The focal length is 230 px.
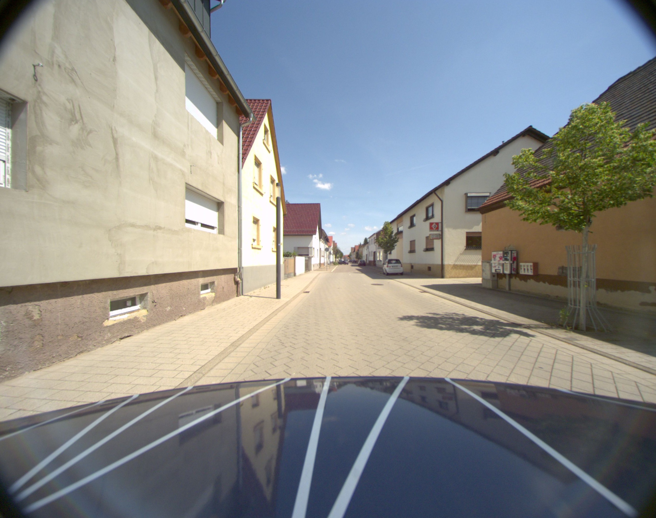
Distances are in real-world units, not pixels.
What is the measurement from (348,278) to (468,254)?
29.8 ft

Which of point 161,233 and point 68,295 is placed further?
point 161,233

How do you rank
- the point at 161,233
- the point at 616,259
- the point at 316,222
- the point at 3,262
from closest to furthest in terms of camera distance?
1. the point at 3,262
2. the point at 161,233
3. the point at 616,259
4. the point at 316,222

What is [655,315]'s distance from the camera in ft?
18.8

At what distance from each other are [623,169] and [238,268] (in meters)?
10.1

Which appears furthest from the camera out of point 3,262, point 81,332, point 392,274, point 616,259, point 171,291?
point 392,274

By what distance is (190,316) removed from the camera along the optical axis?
6.17 metres

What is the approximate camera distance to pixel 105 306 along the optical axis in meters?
3.92

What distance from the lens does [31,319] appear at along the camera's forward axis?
2.97m

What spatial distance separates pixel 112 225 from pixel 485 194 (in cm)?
2013

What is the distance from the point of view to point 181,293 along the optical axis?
5799 mm

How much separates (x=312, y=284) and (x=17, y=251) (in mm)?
13156

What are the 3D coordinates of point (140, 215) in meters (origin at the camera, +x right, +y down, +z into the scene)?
(-3.63, -0.88, 4.43)

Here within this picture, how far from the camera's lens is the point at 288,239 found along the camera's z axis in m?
31.4

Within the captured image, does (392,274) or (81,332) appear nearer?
(81,332)

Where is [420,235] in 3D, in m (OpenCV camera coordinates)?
(8.91, -2.51, 22.46)

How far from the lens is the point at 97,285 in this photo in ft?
11.9

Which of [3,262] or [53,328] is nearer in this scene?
[3,262]

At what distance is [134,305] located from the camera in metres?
4.65

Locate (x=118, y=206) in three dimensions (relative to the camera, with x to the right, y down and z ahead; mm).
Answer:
(-3650, -954, 3983)

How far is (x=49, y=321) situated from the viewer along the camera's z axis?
316 centimetres

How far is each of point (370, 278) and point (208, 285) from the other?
13.6m

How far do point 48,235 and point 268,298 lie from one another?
6.97m
